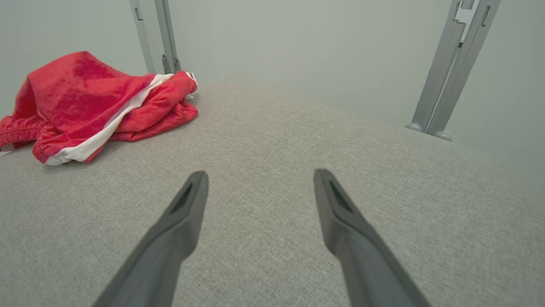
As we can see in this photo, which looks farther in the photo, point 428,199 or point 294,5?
point 294,5

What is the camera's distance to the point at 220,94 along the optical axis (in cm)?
47.7

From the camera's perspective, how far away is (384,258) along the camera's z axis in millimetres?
71

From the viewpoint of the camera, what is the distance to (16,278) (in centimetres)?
19.7

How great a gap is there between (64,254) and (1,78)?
67.5cm

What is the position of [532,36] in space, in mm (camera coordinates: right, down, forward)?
(458, -206, 482)

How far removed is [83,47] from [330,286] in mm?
869

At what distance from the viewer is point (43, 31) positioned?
24.37 inches

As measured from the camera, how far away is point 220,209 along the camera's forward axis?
242mm

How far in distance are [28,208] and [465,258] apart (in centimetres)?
40.2

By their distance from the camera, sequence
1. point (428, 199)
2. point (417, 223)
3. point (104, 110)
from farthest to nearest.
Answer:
point (104, 110) > point (428, 199) > point (417, 223)

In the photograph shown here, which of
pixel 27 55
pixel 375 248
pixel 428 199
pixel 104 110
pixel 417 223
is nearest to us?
pixel 375 248

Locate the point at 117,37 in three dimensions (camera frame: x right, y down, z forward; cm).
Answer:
(-47.1, -35.4, 76.6)

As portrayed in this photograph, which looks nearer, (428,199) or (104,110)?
(428,199)

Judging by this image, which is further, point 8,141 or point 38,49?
point 38,49

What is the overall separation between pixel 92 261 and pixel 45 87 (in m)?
0.231

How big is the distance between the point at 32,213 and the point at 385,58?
71.0 centimetres

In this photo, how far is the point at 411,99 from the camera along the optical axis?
653mm

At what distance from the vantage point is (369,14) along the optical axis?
24.69 inches

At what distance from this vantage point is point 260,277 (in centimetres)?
19.1

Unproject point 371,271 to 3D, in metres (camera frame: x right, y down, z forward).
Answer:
(0.025, 0.030, 0.070)

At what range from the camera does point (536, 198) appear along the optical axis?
267 millimetres

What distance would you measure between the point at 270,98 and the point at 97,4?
0.625m
